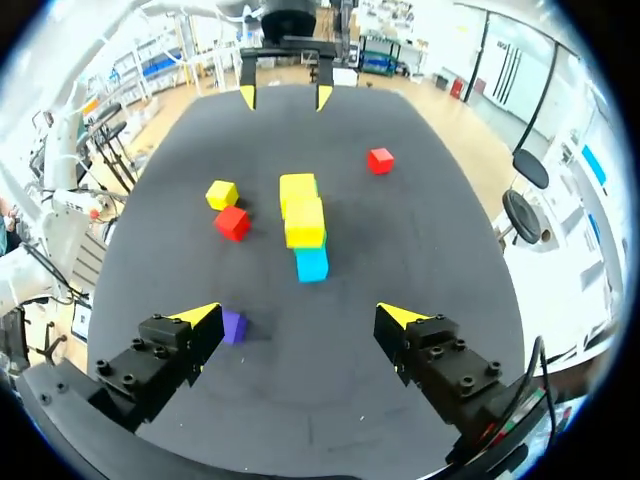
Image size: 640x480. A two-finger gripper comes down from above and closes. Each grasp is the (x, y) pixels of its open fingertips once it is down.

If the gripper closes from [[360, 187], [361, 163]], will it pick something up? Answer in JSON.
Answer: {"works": false, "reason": "misses"}

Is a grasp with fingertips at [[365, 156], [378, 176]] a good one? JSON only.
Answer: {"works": true}

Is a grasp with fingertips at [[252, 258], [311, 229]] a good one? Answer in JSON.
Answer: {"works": false, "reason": "finger_hits_object"}

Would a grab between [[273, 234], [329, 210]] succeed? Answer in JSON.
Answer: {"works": true}

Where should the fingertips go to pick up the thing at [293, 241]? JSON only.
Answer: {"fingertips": [[272, 222], [329, 216]]}

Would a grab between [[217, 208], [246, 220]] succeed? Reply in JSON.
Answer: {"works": false, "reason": "finger_hits_object"}

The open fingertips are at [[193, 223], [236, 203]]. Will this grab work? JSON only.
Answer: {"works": false, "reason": "misses"}

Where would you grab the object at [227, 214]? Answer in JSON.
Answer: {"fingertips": [[212, 239], [257, 216]]}

